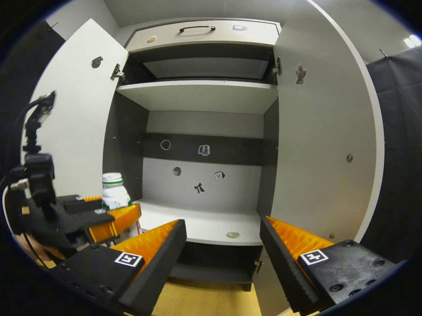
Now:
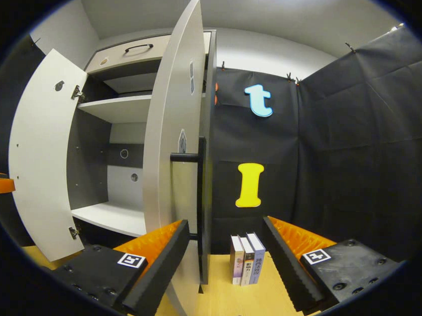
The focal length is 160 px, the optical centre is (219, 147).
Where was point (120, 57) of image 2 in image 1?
[173, 36]
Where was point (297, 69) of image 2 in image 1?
hidden
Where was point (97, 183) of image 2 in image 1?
[133, 177]
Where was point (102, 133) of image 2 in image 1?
[139, 121]
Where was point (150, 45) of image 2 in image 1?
[212, 28]
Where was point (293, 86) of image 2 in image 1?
hidden
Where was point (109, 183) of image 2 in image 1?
[144, 178]
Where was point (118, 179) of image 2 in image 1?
[156, 173]
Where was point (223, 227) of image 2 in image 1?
hidden
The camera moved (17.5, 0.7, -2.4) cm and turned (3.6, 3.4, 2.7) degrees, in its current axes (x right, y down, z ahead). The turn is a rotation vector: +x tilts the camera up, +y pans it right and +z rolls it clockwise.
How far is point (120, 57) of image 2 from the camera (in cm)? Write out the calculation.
Same point in image 1: (173, 36)
Lens distortion: too large to triangulate
Depth by eye: about 42.0 cm
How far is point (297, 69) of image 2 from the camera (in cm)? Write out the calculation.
Same point in image 1: hidden, so can't triangulate
Depth by eye: about 170.2 cm
